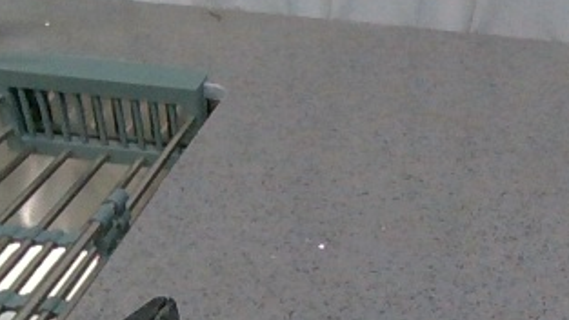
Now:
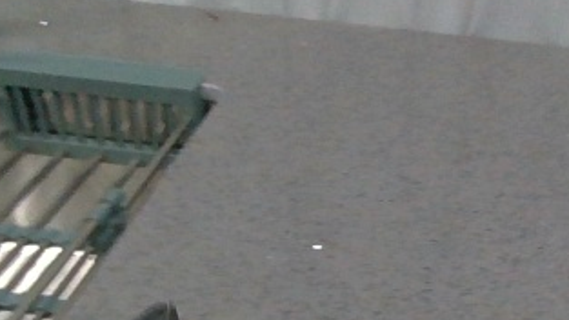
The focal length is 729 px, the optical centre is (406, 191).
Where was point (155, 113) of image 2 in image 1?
[159, 113]
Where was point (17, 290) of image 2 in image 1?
[22, 291]
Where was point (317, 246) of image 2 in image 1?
[320, 245]
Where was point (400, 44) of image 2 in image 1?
[403, 42]
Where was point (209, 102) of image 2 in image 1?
[213, 101]
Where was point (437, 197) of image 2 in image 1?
[440, 195]
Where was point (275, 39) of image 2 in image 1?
[278, 37]
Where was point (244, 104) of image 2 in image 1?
[247, 103]
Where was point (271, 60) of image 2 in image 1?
[274, 59]
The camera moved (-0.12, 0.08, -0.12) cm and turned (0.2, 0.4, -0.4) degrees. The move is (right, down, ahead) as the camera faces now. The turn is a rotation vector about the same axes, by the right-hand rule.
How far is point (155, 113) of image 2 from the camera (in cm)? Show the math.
Same point in image 1: (159, 113)
Lens distortion: small
With the camera's turn undone = (159, 113) rotated by (-0.2, -0.4, 0.4) degrees = (154, 114)
Parallax in x = 154 - 155 = -1 px, too small to triangulate
Depth by eye ≈ 63.0 cm
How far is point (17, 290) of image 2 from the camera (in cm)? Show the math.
Same point in image 1: (22, 291)
Lens distortion: small
With the camera's turn undone = (22, 291) rotated by (-0.2, -0.4, 0.4) degrees = (15, 291)
Parallax in x = 15 - 17 = -2 px, too small to triangulate
Depth by eye ≈ 48.9 cm
